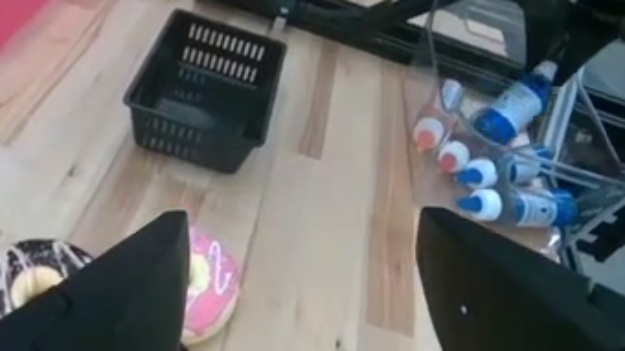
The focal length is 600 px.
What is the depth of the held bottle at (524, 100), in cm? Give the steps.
Physical span: about 7.9 cm
Edges: (483, 135), (553, 77)
Span in pixels = sqrt((553 - 483)^2 + (135 - 77)^2) = 91 px
Depth = focal length * physical span / span in pixels = 600 * 7.9 / 91 = 52.1 cm
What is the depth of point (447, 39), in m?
0.69
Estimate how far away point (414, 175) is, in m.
0.57
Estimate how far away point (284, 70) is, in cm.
64.1
